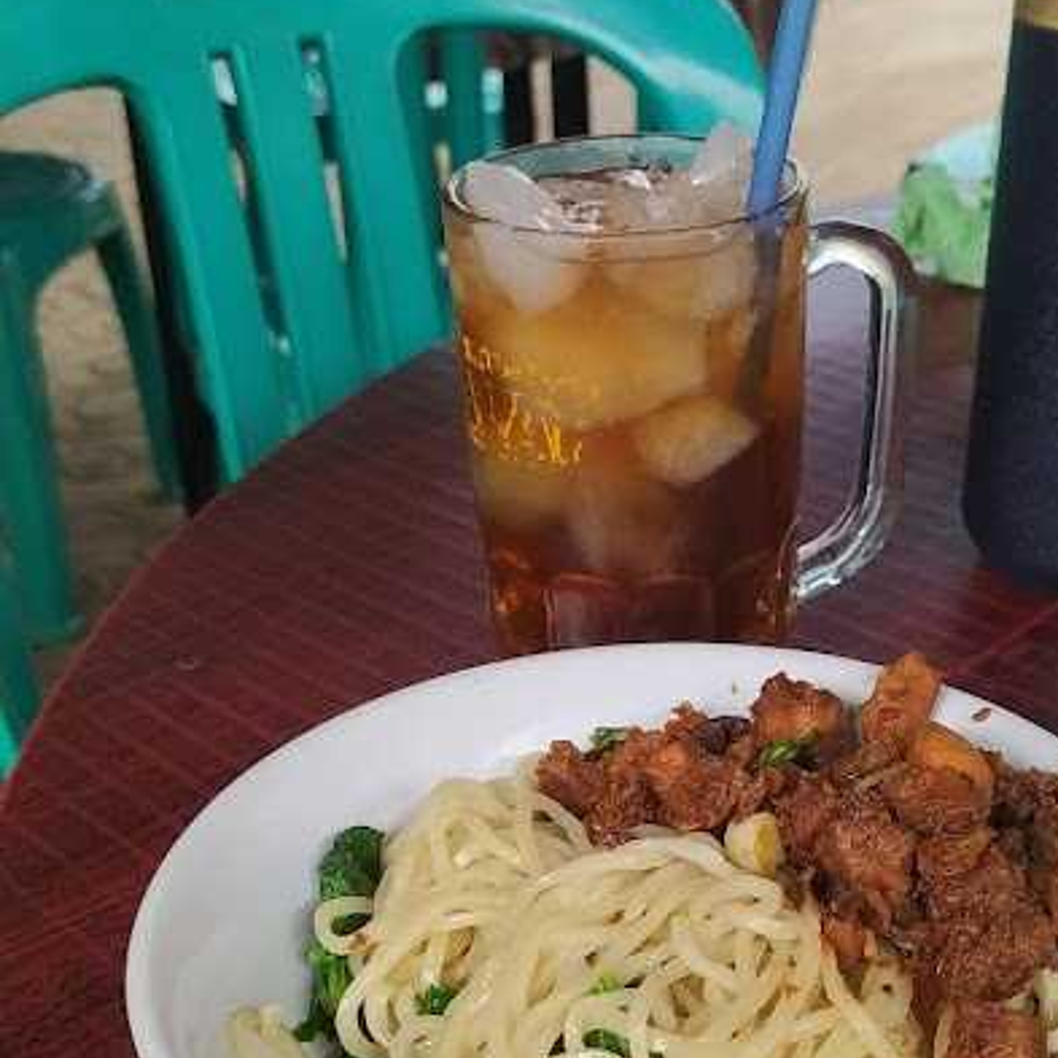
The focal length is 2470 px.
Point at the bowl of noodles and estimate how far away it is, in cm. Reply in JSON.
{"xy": [660, 986], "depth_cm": 46.2}
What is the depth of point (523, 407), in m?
0.577
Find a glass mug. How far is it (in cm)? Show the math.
Location: (660, 410)
Opposite edges: (639, 135), (682, 636)
Size in pixels = sqrt((682 - 639)**2 + (636 - 135)**2) = 503 px
Actual size ~ 11.8 cm
Depth = focal length * actual size / size in pixels = 2470 * 11.8 / 503 = 57.9 cm
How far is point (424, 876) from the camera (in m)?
0.477
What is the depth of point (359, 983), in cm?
46.0
